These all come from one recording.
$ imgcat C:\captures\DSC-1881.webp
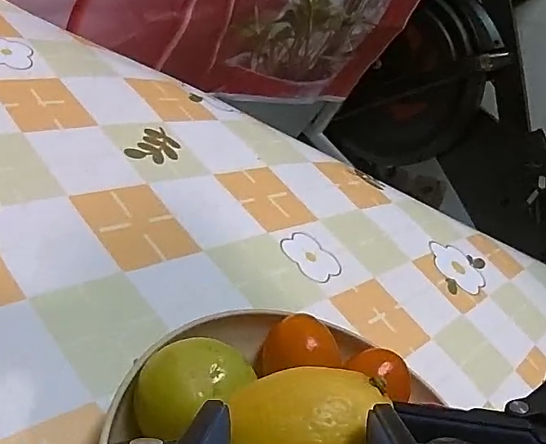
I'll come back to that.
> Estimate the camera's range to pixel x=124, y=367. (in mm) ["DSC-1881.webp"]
Pixel x=124, y=367 sits 246 mm from the camera.
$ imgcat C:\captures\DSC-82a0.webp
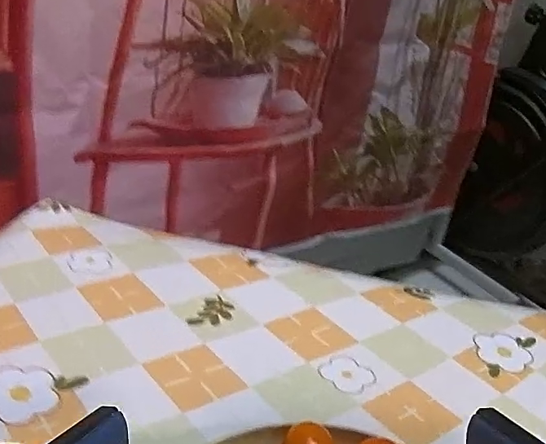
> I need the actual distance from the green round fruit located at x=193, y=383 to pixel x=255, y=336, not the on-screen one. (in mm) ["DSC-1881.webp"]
Measured in 3D, the distance from the green round fruit located at x=193, y=383 to pixel x=255, y=336 is 63 mm.
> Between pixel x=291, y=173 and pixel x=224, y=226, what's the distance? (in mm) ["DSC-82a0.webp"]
Between pixel x=291, y=173 and pixel x=224, y=226, the distance is 155 mm.
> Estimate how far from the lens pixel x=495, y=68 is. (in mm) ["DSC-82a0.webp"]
Looking through the camera, pixel x=495, y=68 is about 1307 mm away.
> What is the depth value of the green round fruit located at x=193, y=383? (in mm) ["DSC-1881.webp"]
The distance from the camera to the green round fruit located at x=193, y=383 is 205 mm.
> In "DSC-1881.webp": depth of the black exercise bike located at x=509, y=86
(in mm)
The camera sees the black exercise bike located at x=509, y=86 at a depth of 1282 mm.
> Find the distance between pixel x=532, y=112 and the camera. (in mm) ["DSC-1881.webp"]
Pixel x=532, y=112 has a depth from the camera of 1495 mm.
